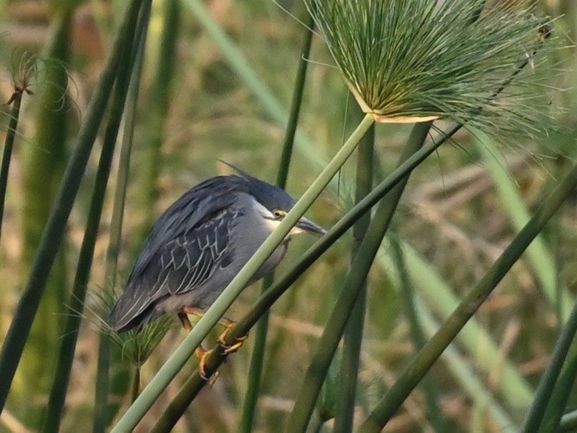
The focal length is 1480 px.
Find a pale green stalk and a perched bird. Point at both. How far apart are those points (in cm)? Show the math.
Pale green stalk: pixel (519, 220), depth ~ 167.6 cm
Perched bird: pixel (203, 248), depth ~ 174.5 cm
Gap across the image ~ 36.3 cm
Depth gap = 174.5 - 167.6 = 6.9 cm
Distance = sqrt(gap across the image**2 + depth gap**2) = sqrt(36.3**2 + 6.9**2) = 36.9 cm
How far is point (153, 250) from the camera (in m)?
1.711
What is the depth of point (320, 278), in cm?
258.8
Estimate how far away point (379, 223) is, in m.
1.245
